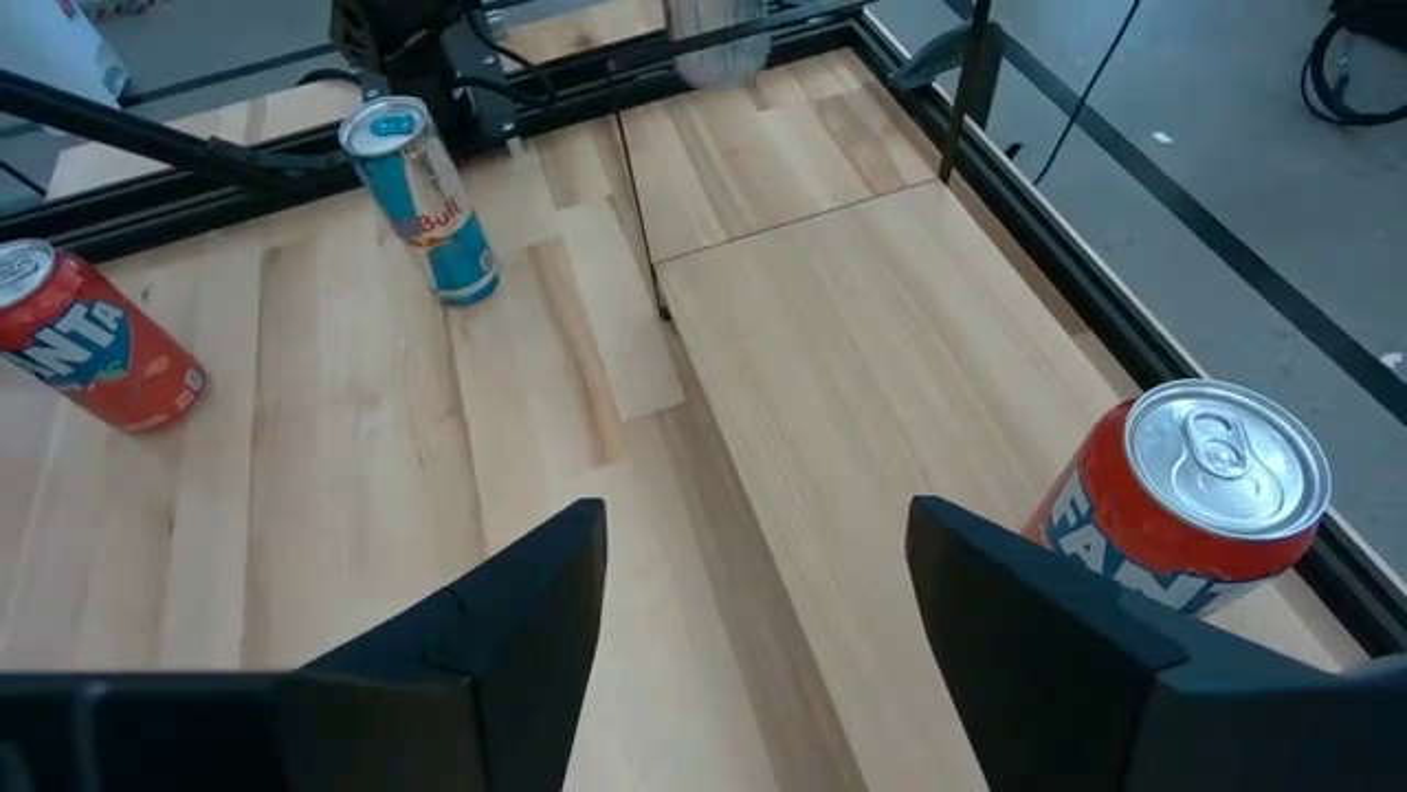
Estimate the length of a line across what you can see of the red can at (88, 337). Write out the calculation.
Physical size ≈ 6.6 cm
Edges: (56, 388), (118, 291)
Apparent size = √((118 − 56)² + (388 − 291)²) = 115 px
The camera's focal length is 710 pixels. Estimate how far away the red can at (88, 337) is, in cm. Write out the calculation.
Depth = focal length × physical size ÷ apparent size = 710 × 6.6 ÷ 115 = 40.7 cm
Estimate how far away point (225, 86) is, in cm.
239.0
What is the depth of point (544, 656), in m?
0.07
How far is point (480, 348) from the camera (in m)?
0.48
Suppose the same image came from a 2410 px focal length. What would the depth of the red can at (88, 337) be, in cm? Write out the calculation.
Depth = focal length × physical size ÷ apparent size = 2410 × 6.6 ÷ 115 = 138.3 cm
